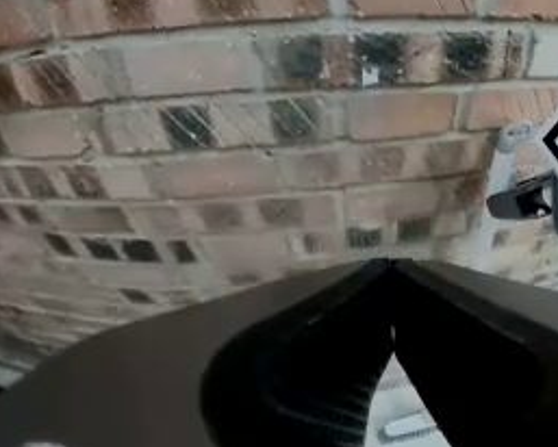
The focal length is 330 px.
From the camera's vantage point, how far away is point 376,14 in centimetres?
21.1

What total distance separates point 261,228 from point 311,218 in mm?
62

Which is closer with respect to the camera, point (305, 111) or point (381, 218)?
point (305, 111)

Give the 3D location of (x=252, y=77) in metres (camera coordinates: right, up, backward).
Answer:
(-0.027, 0.120, -0.267)

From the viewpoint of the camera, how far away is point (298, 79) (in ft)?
0.863

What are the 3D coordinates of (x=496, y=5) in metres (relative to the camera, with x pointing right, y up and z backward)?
(0.172, 0.175, -0.186)

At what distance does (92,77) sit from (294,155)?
0.663ft

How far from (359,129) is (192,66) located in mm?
161

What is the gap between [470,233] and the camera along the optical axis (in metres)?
0.425

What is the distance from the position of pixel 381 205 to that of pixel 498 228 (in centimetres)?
20.4

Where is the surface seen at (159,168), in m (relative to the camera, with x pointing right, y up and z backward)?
(-0.125, 0.052, -0.355)

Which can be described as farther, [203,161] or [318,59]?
[203,161]

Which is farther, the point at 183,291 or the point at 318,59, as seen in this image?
the point at 183,291

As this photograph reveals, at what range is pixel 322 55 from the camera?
244 mm

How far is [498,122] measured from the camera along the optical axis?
0.915 ft

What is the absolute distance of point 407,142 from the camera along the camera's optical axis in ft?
1.006

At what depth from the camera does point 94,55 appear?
26.4cm

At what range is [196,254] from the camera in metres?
0.465

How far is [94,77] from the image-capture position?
28.0 cm

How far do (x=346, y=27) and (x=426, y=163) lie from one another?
0.179 metres

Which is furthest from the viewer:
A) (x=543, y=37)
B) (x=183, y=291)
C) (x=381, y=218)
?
(x=183, y=291)

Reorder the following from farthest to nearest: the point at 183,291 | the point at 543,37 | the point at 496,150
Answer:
the point at 183,291 → the point at 496,150 → the point at 543,37

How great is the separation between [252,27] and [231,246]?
11.03 inches
